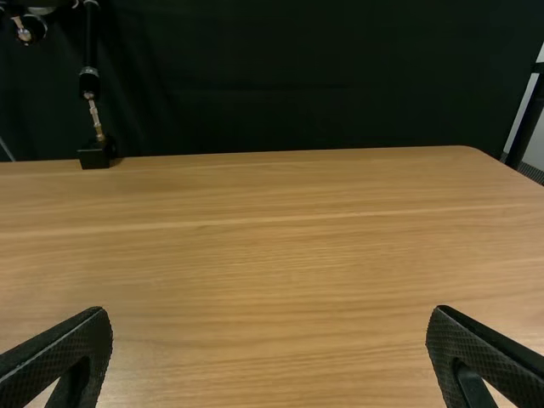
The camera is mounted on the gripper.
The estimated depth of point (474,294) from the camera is 31.2 centimetres.
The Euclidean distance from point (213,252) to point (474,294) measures 26.5 centimetres.
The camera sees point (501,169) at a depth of 55.3 centimetres.
